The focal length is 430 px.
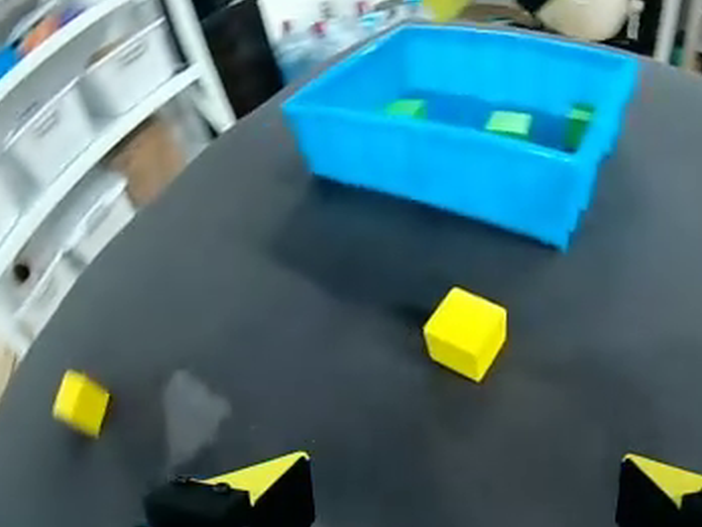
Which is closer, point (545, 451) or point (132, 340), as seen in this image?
point (545, 451)

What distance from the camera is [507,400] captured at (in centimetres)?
19.4

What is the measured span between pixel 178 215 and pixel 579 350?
36.4 centimetres

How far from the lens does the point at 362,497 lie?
0.608ft

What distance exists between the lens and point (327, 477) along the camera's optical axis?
19.7 cm

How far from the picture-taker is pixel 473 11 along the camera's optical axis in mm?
2376

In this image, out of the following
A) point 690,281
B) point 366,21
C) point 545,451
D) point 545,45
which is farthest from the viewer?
point 366,21

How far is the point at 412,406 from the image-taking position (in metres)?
0.208

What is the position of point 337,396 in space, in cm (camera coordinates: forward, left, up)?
(22.5, 0.9, -7.2)

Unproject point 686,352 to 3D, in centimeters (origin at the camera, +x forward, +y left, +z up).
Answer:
(17.5, -18.1, -4.6)

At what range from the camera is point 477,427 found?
0.191 meters

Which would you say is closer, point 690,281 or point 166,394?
point 690,281

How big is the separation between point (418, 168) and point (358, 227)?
0.205 feet

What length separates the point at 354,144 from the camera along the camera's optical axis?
29.2cm

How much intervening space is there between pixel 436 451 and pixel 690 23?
229.2 cm

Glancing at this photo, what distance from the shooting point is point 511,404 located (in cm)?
19.3

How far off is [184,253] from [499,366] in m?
0.272

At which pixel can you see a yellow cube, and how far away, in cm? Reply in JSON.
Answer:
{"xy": [464, 334], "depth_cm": 19.2}
